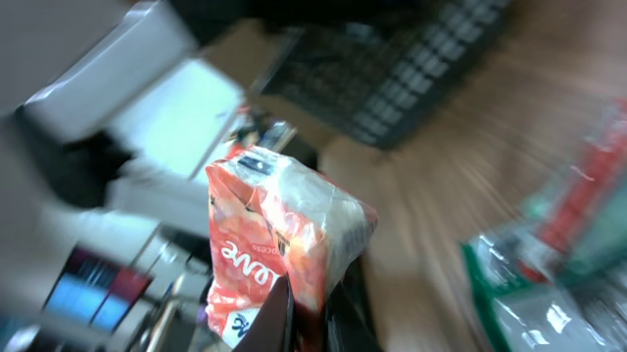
### Say which is more distant from the camera: the point at column 108, row 152 or the point at column 229, row 288.
Between the point at column 108, row 152 and the point at column 229, row 288, the one lying at greater depth is the point at column 108, row 152.

### 20 inches — is the point at column 530, row 166 closer than that to the camera?
yes

### Please report the distance between the lens and the point at column 603, row 280.
The estimated depth of the point at column 603, row 280 from the camera is 9.0 inches.

